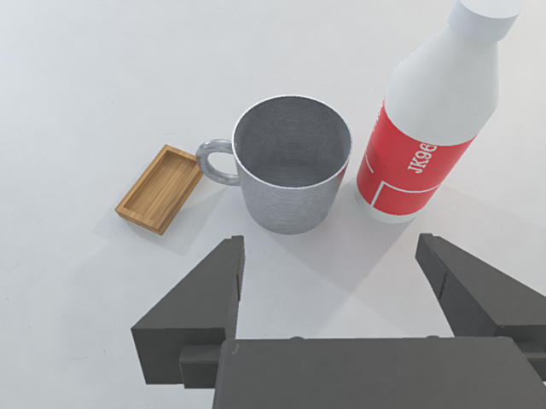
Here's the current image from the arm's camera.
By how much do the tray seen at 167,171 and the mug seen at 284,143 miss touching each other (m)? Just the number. 0.02
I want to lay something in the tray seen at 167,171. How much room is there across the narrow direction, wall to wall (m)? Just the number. 0.03
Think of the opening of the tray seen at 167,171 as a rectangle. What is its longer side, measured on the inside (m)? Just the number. 0.07
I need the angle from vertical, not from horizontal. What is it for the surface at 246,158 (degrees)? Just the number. 3
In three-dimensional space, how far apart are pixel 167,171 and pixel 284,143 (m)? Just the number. 0.11
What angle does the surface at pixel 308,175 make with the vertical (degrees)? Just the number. 90
